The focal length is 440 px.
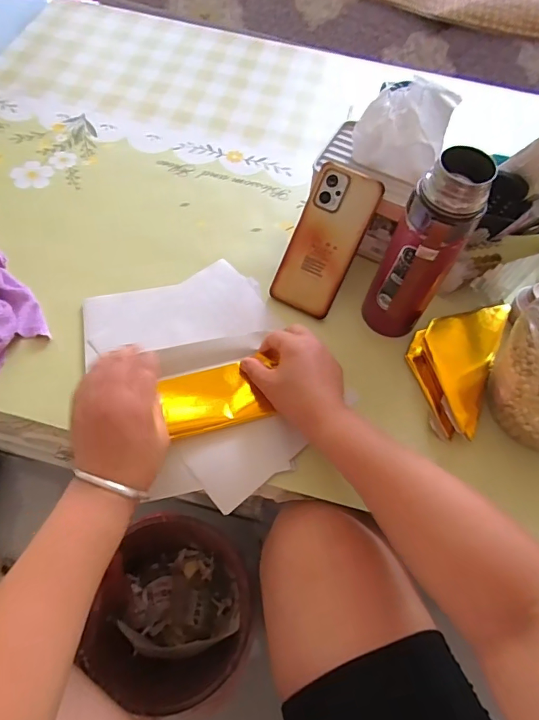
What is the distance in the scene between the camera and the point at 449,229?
14.37 inches

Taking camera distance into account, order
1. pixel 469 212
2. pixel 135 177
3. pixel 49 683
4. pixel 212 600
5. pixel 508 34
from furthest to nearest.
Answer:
pixel 508 34 → pixel 212 600 → pixel 135 177 → pixel 469 212 → pixel 49 683

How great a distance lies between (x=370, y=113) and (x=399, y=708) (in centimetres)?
60.4

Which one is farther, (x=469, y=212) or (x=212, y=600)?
(x=212, y=600)

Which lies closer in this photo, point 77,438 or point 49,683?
point 49,683

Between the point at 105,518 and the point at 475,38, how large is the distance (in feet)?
4.245

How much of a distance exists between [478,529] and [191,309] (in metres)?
0.365

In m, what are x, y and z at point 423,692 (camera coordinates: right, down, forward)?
(0.139, 0.300, 0.402)

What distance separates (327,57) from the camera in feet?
2.645

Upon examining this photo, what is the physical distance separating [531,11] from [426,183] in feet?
3.340

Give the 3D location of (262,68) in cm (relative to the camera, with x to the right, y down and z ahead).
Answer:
(-1.2, -49.9, 76.3)

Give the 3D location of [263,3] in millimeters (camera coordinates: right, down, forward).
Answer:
(-16, -883, 1103)

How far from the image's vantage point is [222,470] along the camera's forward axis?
1.440ft

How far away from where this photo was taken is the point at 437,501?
1.084 ft

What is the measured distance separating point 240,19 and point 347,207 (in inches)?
37.66

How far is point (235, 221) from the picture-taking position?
23.70 inches

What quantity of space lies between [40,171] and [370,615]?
0.676 meters

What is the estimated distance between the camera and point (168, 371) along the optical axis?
0.459 m

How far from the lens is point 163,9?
1168 mm

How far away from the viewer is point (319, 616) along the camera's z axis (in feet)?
1.292

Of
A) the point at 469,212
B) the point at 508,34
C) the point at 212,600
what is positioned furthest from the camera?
the point at 508,34

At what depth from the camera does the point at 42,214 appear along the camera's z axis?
59.7cm

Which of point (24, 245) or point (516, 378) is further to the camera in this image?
point (24, 245)
